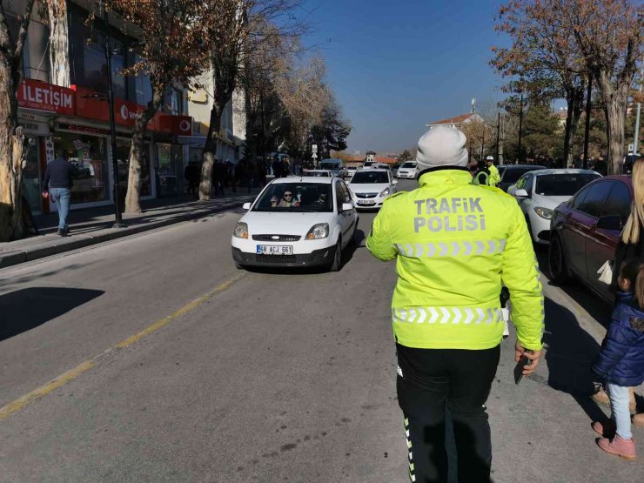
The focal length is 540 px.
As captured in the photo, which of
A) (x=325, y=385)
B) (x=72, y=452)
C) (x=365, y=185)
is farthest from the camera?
(x=365, y=185)

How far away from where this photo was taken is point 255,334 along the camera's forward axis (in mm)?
5461

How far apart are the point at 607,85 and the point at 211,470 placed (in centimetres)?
1948

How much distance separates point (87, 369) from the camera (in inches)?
180

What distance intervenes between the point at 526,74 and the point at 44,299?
22060 millimetres

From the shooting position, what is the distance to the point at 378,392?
4.03 m

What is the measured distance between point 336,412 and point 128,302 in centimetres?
404

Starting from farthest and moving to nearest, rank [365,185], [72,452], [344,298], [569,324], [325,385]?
[365,185]
[344,298]
[569,324]
[325,385]
[72,452]

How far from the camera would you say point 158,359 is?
15.6 ft

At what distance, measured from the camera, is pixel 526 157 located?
59094 millimetres

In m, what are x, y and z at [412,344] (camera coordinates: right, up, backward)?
(0.37, -0.42, -2.23)

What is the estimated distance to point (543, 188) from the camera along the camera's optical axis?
10898 mm

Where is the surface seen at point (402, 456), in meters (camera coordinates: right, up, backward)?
(0.47, -1.26, -3.18)

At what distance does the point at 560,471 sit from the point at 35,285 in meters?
7.46

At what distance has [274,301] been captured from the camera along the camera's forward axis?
679 centimetres

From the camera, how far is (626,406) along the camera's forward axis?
3.22 metres

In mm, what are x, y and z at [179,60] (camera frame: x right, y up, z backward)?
(-4045, 5146, -15391)

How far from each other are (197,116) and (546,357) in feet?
137

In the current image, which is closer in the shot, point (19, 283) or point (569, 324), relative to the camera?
point (569, 324)

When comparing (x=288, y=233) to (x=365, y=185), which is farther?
(x=365, y=185)

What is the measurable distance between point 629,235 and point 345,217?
6443 mm

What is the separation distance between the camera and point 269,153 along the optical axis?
5044 centimetres
